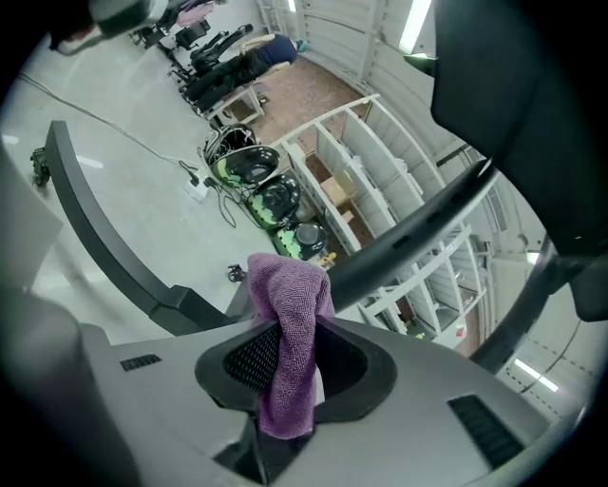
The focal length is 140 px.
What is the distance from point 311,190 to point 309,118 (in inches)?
53.87

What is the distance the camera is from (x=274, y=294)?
0.103 meters

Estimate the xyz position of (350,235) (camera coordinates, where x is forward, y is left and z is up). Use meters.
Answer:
(1.319, -0.462, 0.088)

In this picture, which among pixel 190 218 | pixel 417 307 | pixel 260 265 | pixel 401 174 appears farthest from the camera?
pixel 417 307

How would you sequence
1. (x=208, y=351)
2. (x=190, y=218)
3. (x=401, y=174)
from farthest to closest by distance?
(x=401, y=174) → (x=190, y=218) → (x=208, y=351)

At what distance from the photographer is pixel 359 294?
13.7 cm

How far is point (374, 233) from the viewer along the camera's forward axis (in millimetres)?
1859

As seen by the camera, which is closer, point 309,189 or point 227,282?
point 227,282

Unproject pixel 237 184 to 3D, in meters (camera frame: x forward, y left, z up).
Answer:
(0.891, 0.429, 0.413)

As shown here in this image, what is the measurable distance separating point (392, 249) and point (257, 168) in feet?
2.952

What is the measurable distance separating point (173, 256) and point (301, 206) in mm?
1177

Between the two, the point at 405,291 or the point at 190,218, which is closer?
the point at 190,218

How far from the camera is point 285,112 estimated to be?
1.958 metres

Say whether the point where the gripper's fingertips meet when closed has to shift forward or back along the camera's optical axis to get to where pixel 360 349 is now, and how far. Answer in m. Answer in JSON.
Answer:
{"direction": "back", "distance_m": 0.053}

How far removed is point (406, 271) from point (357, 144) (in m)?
1.721

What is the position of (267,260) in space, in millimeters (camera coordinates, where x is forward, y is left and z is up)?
(126, 30, -14)

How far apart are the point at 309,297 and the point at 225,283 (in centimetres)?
39.8

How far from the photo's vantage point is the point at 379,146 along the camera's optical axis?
4.146 ft

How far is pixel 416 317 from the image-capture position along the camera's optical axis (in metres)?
1.773

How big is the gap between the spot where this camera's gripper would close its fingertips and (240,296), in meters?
0.215

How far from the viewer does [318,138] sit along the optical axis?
4.905 feet

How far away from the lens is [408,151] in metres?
1.349

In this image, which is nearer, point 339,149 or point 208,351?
point 208,351

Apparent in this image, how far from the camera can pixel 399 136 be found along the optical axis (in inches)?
51.93

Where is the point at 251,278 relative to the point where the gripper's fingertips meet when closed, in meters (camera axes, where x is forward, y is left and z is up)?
(0.019, 0.039, 0.022)

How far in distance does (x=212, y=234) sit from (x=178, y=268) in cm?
22.8

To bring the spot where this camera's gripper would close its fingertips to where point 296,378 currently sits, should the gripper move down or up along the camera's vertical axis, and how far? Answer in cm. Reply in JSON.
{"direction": "down", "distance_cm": 4.0}
